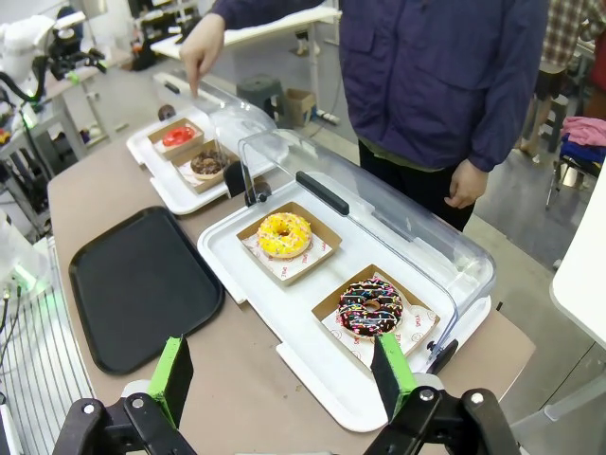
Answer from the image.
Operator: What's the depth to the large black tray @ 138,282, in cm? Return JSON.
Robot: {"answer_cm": 59.1}
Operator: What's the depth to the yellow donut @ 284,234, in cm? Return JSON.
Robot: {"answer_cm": 58.3}
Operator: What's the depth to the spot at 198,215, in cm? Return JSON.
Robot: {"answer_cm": 69.7}
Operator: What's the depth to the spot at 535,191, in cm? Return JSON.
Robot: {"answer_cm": 158.7}
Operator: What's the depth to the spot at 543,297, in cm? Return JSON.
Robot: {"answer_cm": 122.6}
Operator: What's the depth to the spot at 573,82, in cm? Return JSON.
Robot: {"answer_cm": 125.3}
